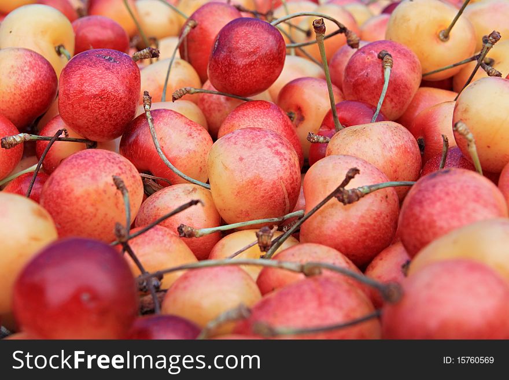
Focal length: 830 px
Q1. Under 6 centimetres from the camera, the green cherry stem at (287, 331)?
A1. no

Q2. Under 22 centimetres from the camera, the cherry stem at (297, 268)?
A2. yes

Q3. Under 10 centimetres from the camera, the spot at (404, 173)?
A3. no

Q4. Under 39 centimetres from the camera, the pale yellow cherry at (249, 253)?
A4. yes

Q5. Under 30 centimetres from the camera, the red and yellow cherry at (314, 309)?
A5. yes

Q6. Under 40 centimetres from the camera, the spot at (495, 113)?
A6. yes

